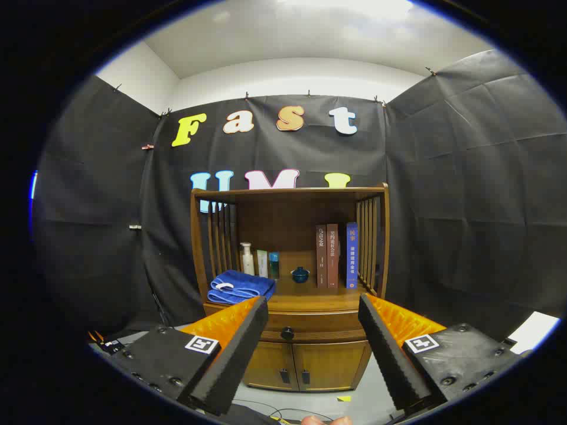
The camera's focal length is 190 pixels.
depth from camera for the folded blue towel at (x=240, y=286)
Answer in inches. It's about 21.8 in away.
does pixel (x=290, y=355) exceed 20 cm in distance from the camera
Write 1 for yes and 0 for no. 1
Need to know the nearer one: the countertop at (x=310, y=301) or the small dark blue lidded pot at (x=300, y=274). The countertop.
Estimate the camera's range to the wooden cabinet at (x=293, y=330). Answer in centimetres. Around 44.0 cm.
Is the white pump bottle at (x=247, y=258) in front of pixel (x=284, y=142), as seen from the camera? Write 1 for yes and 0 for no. 1
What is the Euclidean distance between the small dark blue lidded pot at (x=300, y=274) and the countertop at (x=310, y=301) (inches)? Around 7.1 in, point to point.
